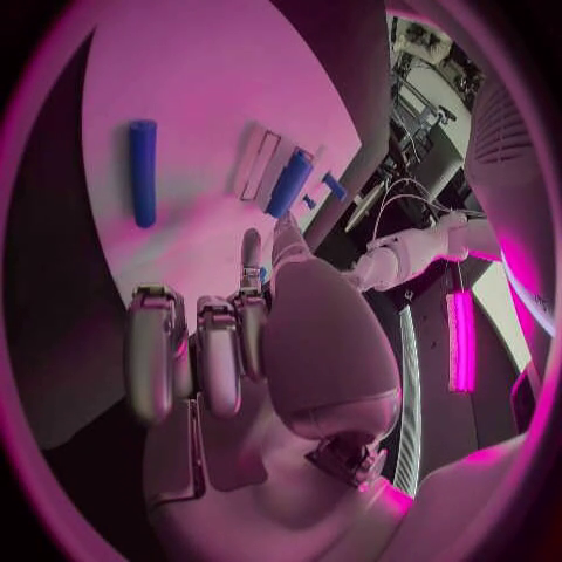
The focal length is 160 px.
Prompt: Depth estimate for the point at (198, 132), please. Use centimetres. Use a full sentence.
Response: In camera coordinates, the point at (198, 132) has a depth of 7.5 cm.

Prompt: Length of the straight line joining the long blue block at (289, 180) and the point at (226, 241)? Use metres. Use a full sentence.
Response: The segment joining the long blue block at (289, 180) and the point at (226, 241) has a length of 0.095 m.

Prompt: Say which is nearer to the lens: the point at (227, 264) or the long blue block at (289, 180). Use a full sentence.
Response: Between the long blue block at (289, 180) and the point at (227, 264), the nearer to the camera turns out to be the long blue block at (289, 180).

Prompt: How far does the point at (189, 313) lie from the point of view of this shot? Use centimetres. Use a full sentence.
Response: The z-distance from the camera to the point at (189, 313) is 23.5 cm.

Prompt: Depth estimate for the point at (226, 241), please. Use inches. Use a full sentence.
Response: The point at (226, 241) appears at a camera distance of 7.3 in.

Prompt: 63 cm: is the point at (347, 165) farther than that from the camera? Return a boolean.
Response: false

